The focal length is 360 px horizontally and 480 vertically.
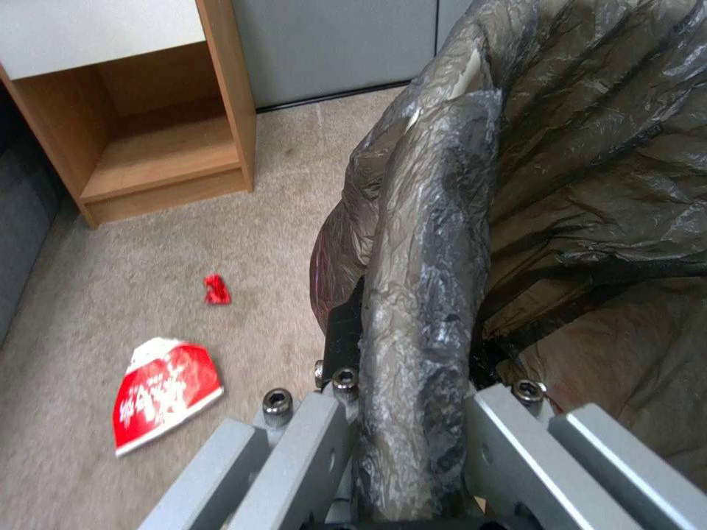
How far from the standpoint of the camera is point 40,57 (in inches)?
22.50

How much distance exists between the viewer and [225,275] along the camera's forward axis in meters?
0.696

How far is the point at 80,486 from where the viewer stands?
1.580 ft

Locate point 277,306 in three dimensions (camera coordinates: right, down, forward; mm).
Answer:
(-133, 49, 648)

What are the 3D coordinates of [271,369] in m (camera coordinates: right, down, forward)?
(-0.128, 0.119, 0.578)

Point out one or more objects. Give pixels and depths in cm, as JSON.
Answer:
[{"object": "red scrap", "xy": [216, 289], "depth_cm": 66.8}, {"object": "crushed red-and-white cup", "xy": [166, 394], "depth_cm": 52.1}]

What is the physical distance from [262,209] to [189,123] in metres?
0.303

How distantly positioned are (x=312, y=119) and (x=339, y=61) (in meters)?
0.140

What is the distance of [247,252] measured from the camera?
2.383 feet

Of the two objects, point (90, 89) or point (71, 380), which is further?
point (90, 89)

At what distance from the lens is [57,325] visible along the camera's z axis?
24.99 inches

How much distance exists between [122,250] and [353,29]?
68.0 centimetres

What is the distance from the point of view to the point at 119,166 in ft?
2.724

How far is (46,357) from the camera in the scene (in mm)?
597

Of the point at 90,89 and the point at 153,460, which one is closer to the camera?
the point at 153,460

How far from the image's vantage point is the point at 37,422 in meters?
0.533

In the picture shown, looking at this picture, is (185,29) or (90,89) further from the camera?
(90,89)

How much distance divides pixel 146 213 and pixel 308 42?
1.699ft
